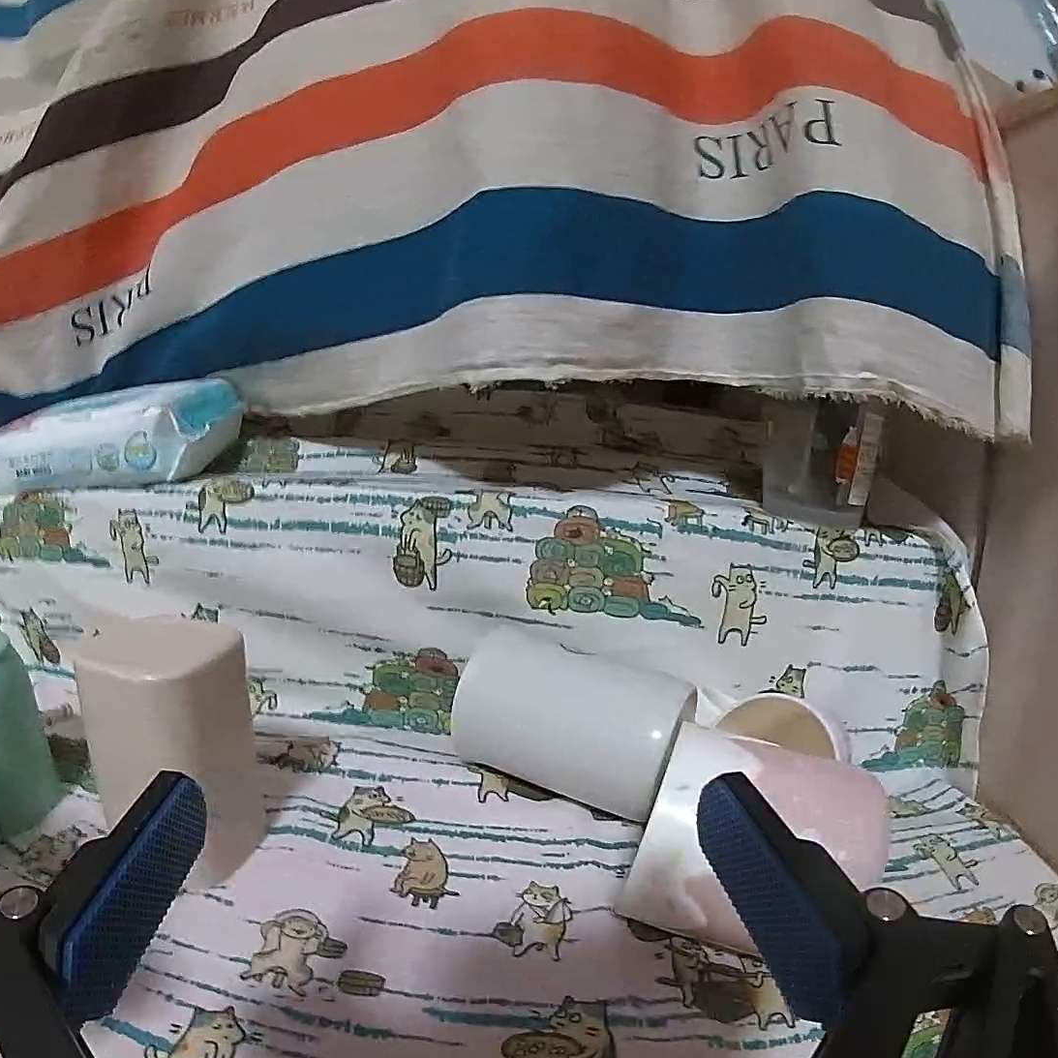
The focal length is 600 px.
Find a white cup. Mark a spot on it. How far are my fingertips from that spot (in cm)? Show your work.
Where the fingertips would meet: pixel (457, 768), depth ≈ 12.9 cm
White cup: pixel (579, 726), depth ≈ 27.7 cm
Ahead = object depth - fingertip depth = 27.7 - 12.9 = 14.8 cm
Right of the fingertips ≈ 6.0 cm
Down from the fingertips ≈ 2.2 cm
Distance = sqrt(ahead^2 + right^2 + down^2) = sqrt(14.8^2 + 6.0^2 + 2.2^2) = 16.1 cm
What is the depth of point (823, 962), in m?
0.058
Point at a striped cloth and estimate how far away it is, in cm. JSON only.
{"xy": [332, 179], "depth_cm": 31.6}
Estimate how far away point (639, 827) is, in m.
0.280
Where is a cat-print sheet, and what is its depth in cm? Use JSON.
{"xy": [412, 1006], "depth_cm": 17.5}
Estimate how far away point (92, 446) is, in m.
0.343
